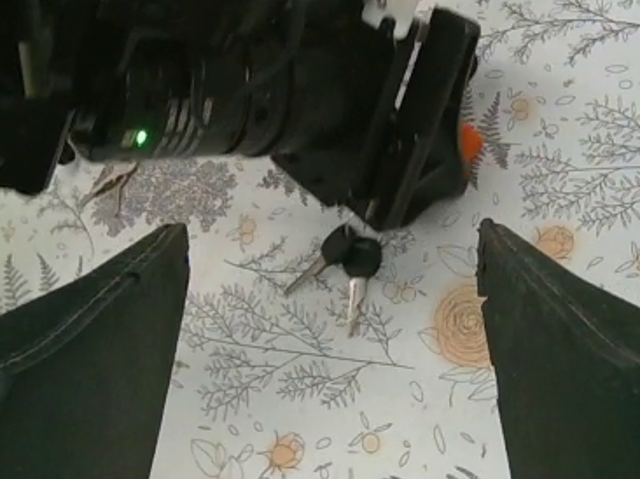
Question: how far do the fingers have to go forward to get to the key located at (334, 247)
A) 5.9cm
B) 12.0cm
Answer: B)

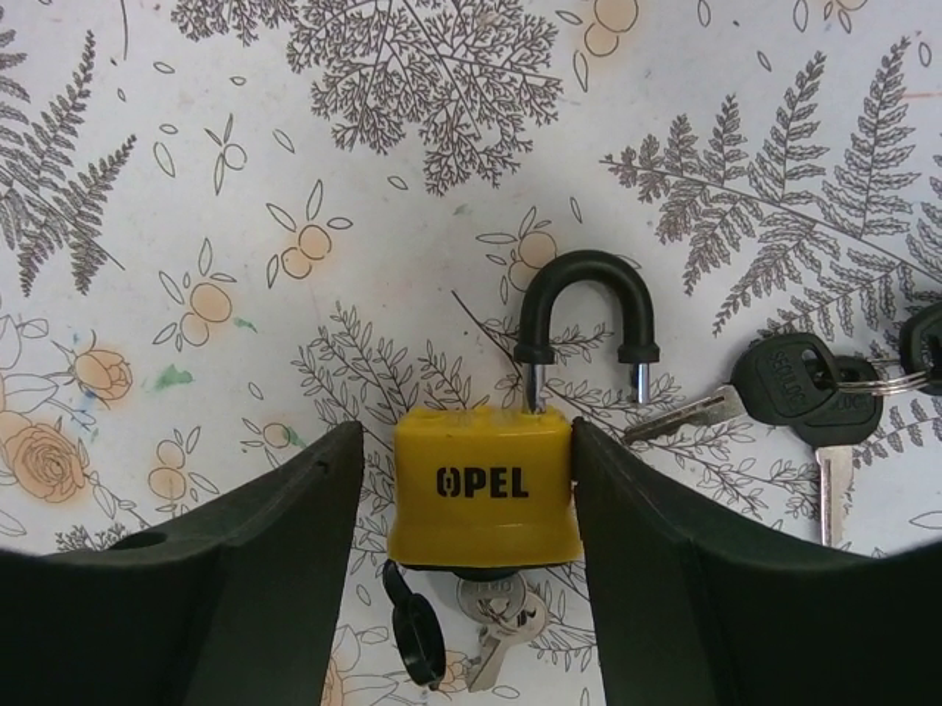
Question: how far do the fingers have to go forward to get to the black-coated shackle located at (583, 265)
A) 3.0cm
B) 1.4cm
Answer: A)

